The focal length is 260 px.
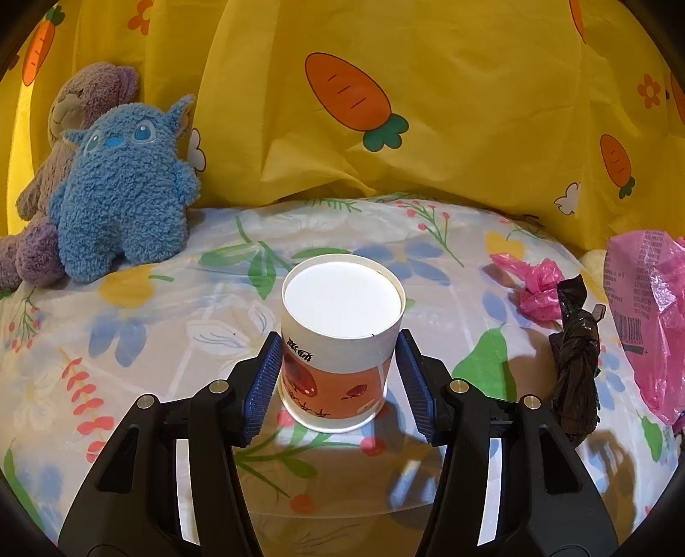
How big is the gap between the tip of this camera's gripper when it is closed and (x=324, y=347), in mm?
36

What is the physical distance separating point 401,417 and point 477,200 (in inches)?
12.76

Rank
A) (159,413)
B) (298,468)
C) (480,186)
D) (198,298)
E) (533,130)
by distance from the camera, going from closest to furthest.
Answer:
(159,413) → (298,468) → (198,298) → (533,130) → (480,186)

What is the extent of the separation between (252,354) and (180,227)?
164 mm

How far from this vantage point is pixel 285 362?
0.384ft

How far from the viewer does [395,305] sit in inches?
4.20

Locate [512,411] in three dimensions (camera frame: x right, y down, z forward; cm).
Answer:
(5.9, 4.7, 6.5)

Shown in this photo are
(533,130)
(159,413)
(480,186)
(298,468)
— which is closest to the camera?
(159,413)

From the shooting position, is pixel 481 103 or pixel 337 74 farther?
pixel 337 74

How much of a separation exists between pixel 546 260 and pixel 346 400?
24.3 centimetres

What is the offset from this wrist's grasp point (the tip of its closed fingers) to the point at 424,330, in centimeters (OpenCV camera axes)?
(6.9, 1.1, 6.9)

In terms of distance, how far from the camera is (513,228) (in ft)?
1.070

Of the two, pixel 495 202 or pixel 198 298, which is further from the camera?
pixel 495 202

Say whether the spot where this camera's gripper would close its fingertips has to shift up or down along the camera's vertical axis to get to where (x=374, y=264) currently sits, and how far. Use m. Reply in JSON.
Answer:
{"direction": "up", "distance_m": 0.039}

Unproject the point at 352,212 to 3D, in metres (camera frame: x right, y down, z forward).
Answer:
(0.016, -0.073, 0.310)

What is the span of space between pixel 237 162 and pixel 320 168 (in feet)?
0.337

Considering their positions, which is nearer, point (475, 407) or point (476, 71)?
point (475, 407)

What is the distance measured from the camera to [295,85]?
24.7 cm

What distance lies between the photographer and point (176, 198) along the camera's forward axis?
23.3 cm

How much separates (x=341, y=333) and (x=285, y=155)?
242 mm

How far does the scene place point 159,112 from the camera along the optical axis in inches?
8.10

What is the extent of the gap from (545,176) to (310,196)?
12.97 inches

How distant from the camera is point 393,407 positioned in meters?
0.147

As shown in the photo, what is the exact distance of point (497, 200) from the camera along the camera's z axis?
32.5 centimetres

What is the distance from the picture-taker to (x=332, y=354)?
9.6cm

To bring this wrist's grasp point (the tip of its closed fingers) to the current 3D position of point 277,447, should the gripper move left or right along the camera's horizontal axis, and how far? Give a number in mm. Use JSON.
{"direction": "left", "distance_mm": 34}

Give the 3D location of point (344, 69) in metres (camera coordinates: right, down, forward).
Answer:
(0.007, -0.258, 0.257)
